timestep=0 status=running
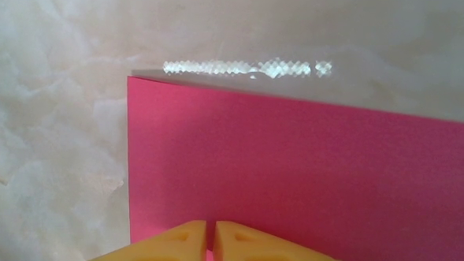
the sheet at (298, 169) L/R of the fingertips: Right.
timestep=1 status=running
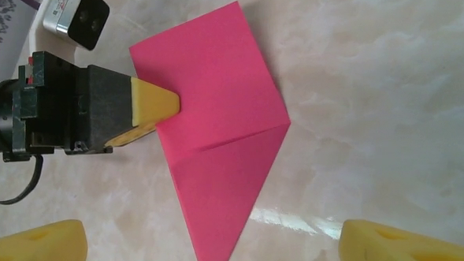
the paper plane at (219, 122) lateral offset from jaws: Right 0.6 cm.
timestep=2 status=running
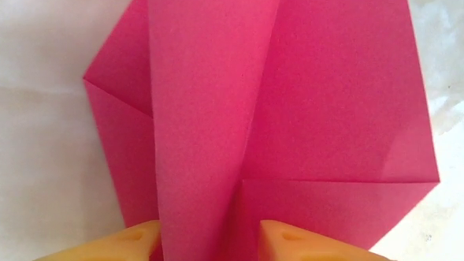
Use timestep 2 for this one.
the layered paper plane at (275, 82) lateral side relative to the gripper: Right.
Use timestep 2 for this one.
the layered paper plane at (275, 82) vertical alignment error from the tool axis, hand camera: Up 3.9 cm.
